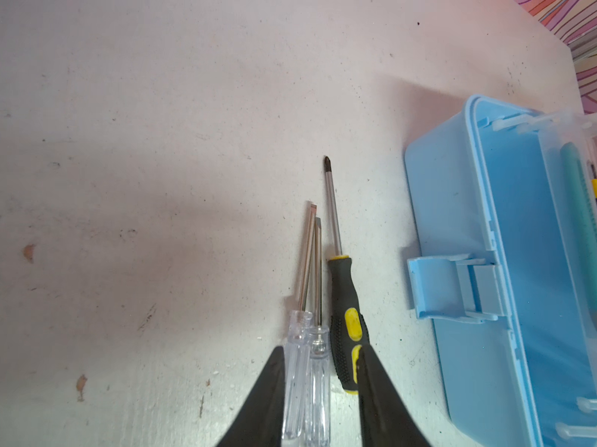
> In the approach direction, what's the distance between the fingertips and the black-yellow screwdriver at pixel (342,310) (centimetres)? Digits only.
6.6
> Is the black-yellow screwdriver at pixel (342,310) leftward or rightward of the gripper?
right
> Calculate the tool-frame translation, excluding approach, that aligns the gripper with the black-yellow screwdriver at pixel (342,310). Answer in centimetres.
1.7 right; 4.0 down
